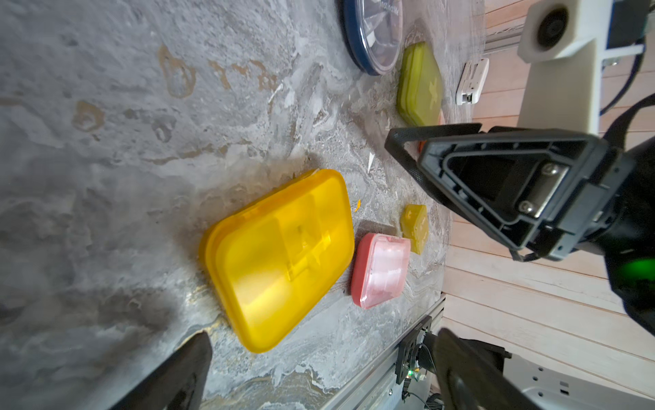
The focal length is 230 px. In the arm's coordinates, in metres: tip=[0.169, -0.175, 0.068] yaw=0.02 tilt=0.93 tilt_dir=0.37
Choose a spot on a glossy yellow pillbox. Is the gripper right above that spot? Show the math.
Glossy yellow pillbox: at (279, 259)
Where the gripper would land: (268, 307)
Error right in the image ≈ 0.008 m
Error up in the image ≈ 0.022 m
Image right, in the arm's axes = (cos(yaw), sin(yaw)) = (cos(0.02), sin(0.02)) = (1.000, 0.020)
Image up, in the arm's axes = (-sin(yaw), cos(yaw)) = (-0.020, 1.000)
Move = error right × image right + error up × image up = 0.008 × (1.000, 0.020) + 0.022 × (-0.020, 1.000) = (0.008, 0.022) m
Target = tip + move = (0.169, -0.175) + (0.008, 0.022) = (0.177, -0.153) m
Distance to move = √(0.008² + 0.022²) = 0.023 m
Lined up (within 0.02 m)? 0.023 ≥ 0.02, so no
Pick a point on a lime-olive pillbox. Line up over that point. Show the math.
Lime-olive pillbox: at (420, 85)
Where the gripper would land: (268, 307)
Error right in the image ≈ 0.202 m
Error up in the image ≈ 0.141 m
Image right, in the arm's axes = (cos(yaw), sin(yaw)) = (cos(0.02), sin(0.02)) = (1.000, 0.020)
Image up, in the arm's axes = (-sin(yaw), cos(yaw)) = (-0.020, 1.000)
Move = error right × image right + error up × image up = 0.202 × (1.000, 0.020) + 0.141 × (-0.020, 1.000) = (0.199, 0.145) m
Target = tip + move = (0.169, -0.175) + (0.199, 0.145) = (0.368, -0.030) m
Distance to move = √(0.199² + 0.145²) = 0.246 m
Lined up already (within 0.02 m)? 0.246 ≥ 0.02, so no
